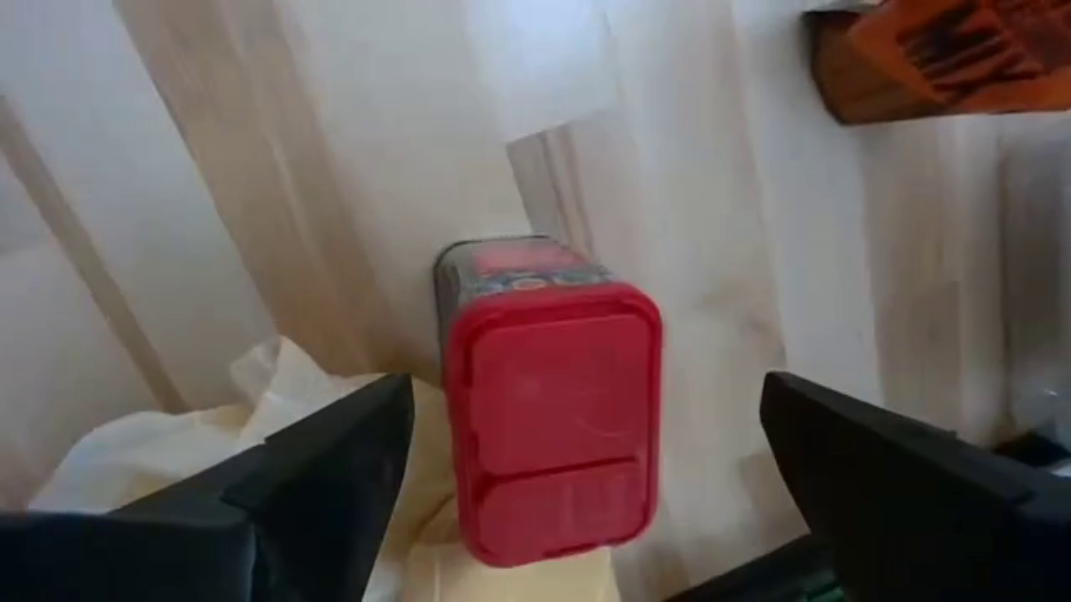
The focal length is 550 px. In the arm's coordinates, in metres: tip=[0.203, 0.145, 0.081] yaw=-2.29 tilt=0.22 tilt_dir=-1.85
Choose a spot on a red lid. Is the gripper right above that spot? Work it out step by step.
Red lid: at (553, 417)
Where the gripper would land: (595, 397)
Offset right in the image ~ -0.009 m
Offset up in the image ~ -0.002 m
Image right, in the arm's axes = (cos(yaw), sin(yaw)) = (cos(-2.29), sin(-2.29)) = (-0.659, -0.752)
Image up, in the arm's axes = (-sin(yaw), cos(yaw)) = (0.752, -0.659)
Move = offset right * image right + offset up * image up = -0.009 * (-0.659, -0.752) + (-0.002) * (0.752, -0.659) = (0.004, 0.008) m
Target = tip + move = (0.203, 0.145) + (0.004, 0.008) = (0.207, 0.153) m
Length of the move = sqrt(0.004**2 + 0.008**2) = 0.009 m
Lined up (within 0.02 m)? 0.009 < 0.02, so yes
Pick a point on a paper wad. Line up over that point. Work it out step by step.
Paper wad: at (151, 477)
Where the gripper would land: (595, 397)
Offset right in the image ~ -0.101 m
Offset up in the image ~ -0.030 m
Image right, in the arm's axes = (cos(yaw), sin(yaw)) = (cos(-2.29), sin(-2.29)) = (-0.659, -0.752)
Image up, in the arm's axes = (-sin(yaw), cos(yaw)) = (0.752, -0.659)
Move = offset right * image right + offset up * image up = -0.101 * (-0.659, -0.752) + (-0.030) * (0.752, -0.659) = (0.044, 0.096) m
Target = tip + move = (0.203, 0.145) + (0.044, 0.096) = (0.247, 0.241) m
Length of the move = sqrt(0.044**2 + 0.096**2) = 0.106 m
Lined up before the move (within 0.02 m)? 0.106 >= 0.02, so no
